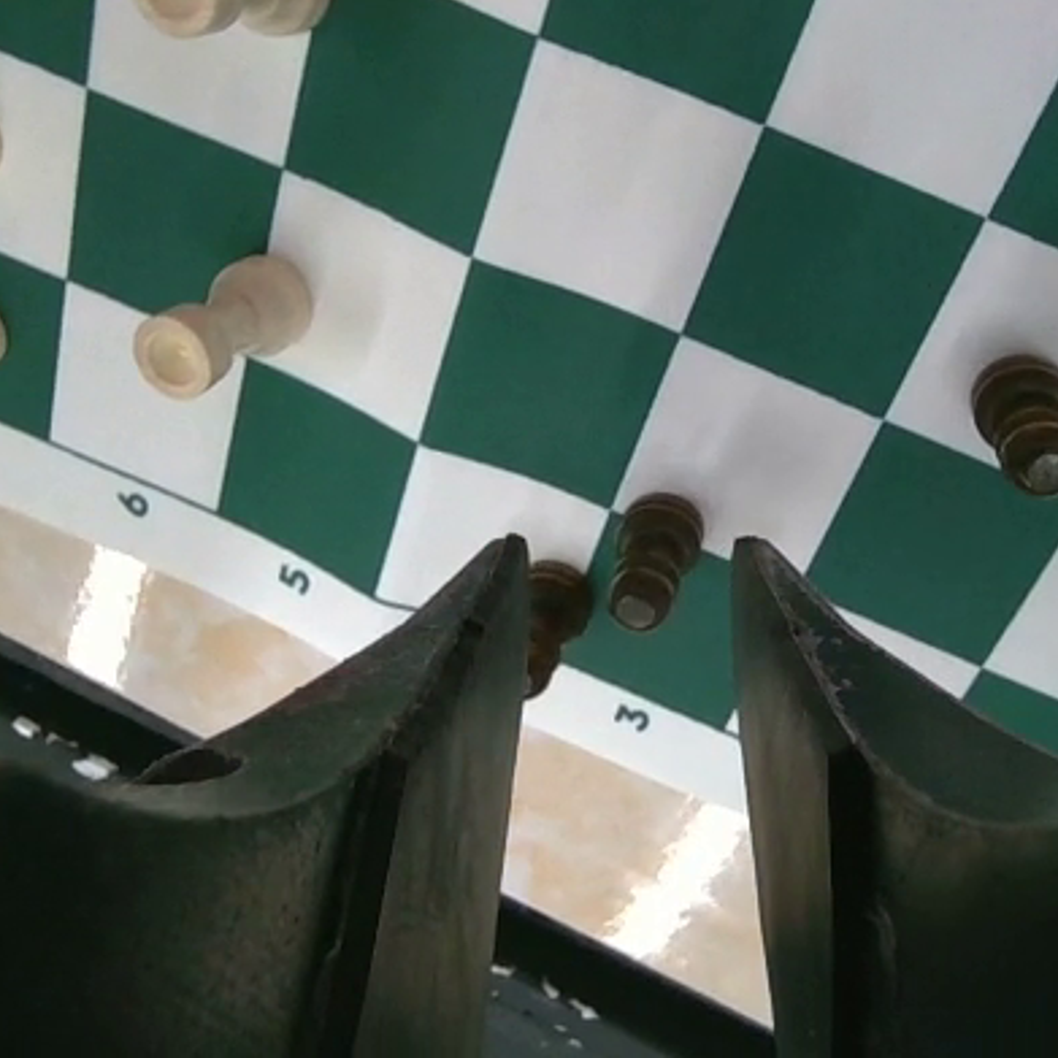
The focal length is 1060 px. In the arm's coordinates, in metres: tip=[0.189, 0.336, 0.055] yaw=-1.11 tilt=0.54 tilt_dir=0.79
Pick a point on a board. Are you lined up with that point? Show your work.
Board: pixel (715, 90)
Where the gripper would land: (678, 450)
Offset right in the image ≈ 0.006 m
Offset up in the image ≈ 0.061 m
Image right, in the arm's axes = (cos(yaw), sin(yaw)) = (cos(-1.11), sin(-1.11)) = (0.445, -0.896)
Image up, in the arm's axes = (-sin(yaw), cos(yaw)) = (0.896, 0.445)
Move = offset right × image right + offset up × image up = 0.006 × (0.445, -0.896) + 0.061 × (0.896, 0.445) = (0.057, 0.022) m
Target = tip + move = (0.189, 0.336) + (0.057, 0.022) = (0.246, 0.358) m
Length of the move = √(0.057² + 0.022²) = 0.061 m
Lined up (within 0.02 m)? 0.061 ≥ 0.02, so no
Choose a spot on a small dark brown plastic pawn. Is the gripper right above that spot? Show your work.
Small dark brown plastic pawn: pixel (661, 529)
Where the gripper would land: (678, 450)
Offset right in the image ≈ -0.001 m
Offset up in the image ≈ -0.012 m
Image right, in the arm's axes = (cos(yaw), sin(yaw)) = (cos(-1.11), sin(-1.11)) = (0.445, -0.896)
Image up, in the arm's axes = (-sin(yaw), cos(yaw)) = (0.896, 0.445)
Move = offset right × image right + offset up × image up = -0.001 × (0.445, -0.896) + (-0.012) × (0.896, 0.445) = (-0.011, -0.004) m
Target = tip + move = (0.189, 0.336) + (-0.011, -0.004) = (0.178, 0.332) m
Length of the move = √((-0.011)² + (-0.004)²) = 0.012 m
Lined up (within 0.02 m)? 0.012 < 0.02, so yes
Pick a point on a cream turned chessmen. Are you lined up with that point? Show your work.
Cream turned chessmen: pixel (258, 312)
Where the gripper would land: (678, 450)
Offset right in the image ≈ -0.069 m
Offset up in the image ≈ 0.024 m
Image right, in the arm's axes = (cos(yaw), sin(yaw)) = (cos(-1.11), sin(-1.11)) = (0.445, -0.896)
Image up, in the arm's axes = (-sin(yaw), cos(yaw)) = (0.896, 0.445)
Move = offset right × image right + offset up × image up = -0.069 × (0.445, -0.896) + 0.024 × (0.896, 0.445) = (-0.009, 0.073) m
Target = tip + move = (0.189, 0.336) + (-0.009, 0.073) = (0.180, 0.409) m
Length of the move = √((-0.009)² + 0.073²) = 0.074 m
Lined up (within 0.02 m)? 0.074 ≥ 0.02, so no
